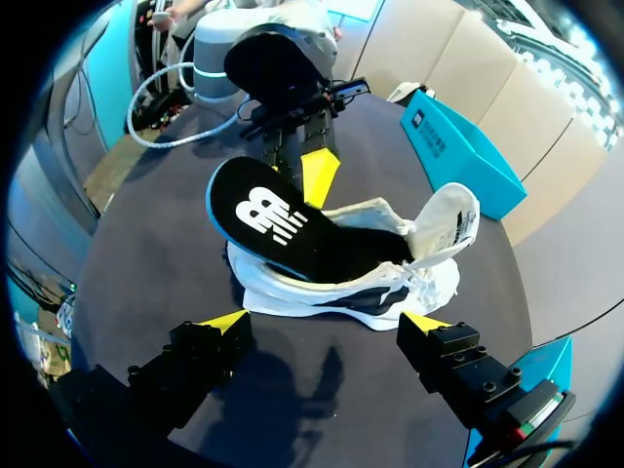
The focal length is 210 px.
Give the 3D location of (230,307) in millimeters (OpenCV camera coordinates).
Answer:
(-105, 75, 201)

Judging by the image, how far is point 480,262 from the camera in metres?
0.35

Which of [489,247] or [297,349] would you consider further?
[489,247]

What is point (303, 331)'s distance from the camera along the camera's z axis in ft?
0.69

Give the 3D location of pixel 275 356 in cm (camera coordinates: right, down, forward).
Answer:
(-5.3, 12.4, 18.8)

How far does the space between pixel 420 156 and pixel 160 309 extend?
615 mm

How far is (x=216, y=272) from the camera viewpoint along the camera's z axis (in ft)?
0.71

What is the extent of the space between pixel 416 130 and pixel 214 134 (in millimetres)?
522

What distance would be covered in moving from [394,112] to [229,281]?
2.516 ft

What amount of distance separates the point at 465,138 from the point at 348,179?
2.047 ft

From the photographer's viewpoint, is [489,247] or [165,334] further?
[489,247]

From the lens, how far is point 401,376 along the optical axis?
204mm

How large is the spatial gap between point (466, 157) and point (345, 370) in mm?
421

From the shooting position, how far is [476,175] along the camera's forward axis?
1.110ft

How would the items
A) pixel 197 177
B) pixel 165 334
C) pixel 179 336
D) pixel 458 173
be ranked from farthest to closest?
1. pixel 458 173
2. pixel 197 177
3. pixel 165 334
4. pixel 179 336

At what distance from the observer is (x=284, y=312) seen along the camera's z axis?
0.21 metres

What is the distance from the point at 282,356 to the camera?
0.19 metres

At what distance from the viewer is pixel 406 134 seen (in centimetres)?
54.4

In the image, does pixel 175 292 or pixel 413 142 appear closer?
pixel 175 292

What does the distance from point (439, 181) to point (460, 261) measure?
0.613ft

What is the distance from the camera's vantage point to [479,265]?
341mm

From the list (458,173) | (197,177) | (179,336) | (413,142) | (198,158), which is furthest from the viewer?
(413,142)

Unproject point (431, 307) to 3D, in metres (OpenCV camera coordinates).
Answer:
(0.135, 0.086, 0.227)
